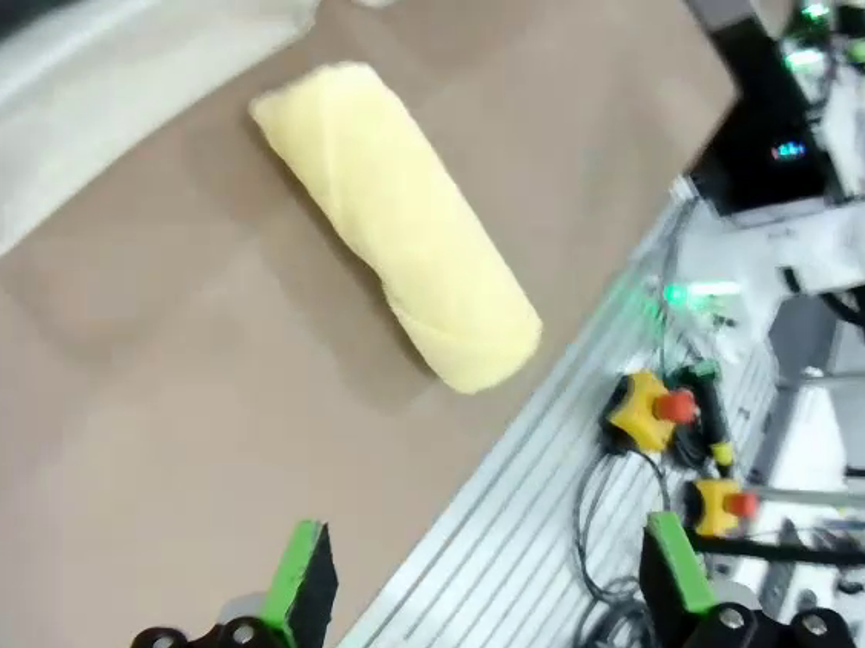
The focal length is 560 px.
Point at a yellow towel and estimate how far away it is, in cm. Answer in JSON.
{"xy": [345, 134], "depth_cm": 28.4}
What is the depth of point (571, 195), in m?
0.477
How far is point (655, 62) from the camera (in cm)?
59.6
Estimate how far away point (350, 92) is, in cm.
28.1
